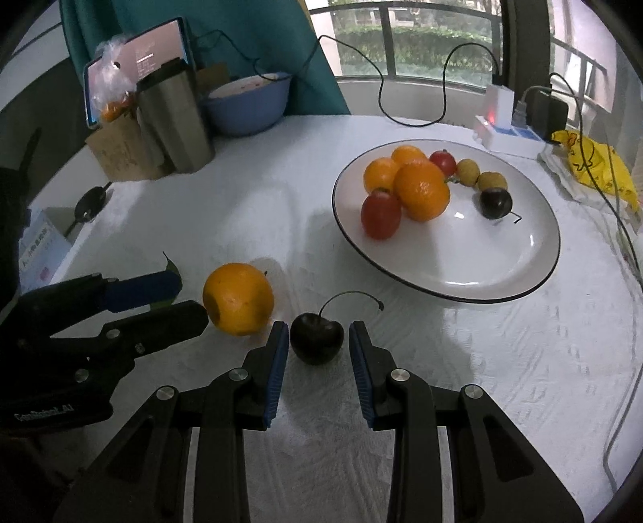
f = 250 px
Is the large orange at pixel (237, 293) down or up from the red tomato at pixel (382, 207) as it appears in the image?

down

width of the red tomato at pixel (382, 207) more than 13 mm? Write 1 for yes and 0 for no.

1

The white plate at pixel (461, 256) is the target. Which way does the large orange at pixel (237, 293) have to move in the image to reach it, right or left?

right

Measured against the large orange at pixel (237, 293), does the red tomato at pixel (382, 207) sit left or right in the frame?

right

